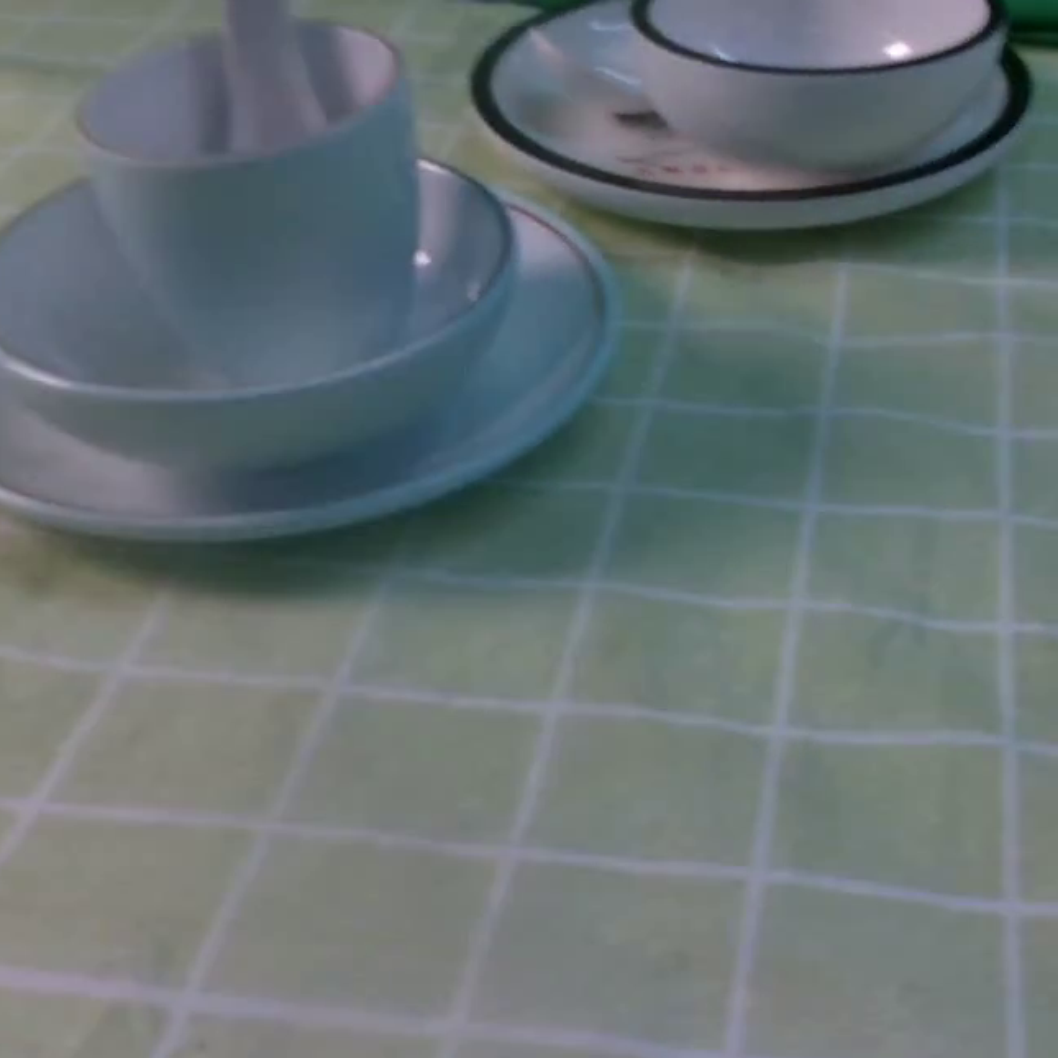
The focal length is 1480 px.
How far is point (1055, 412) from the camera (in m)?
0.399
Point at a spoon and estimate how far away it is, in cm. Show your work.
Location: (274, 109)
Opposite edges: (227, 76), (307, 71)
Size in the image = sqrt((307 - 227)^2 + (76 - 71)^2) = 80 px
Actual size ≈ 1.9 cm
Depth = focal length * actual size / size in the image = 1480 * 1.9 / 80 = 35.1 cm
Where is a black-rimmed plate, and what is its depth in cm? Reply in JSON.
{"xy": [573, 125], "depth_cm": 51.2}
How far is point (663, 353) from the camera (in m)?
0.419
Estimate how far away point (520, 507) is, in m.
0.366
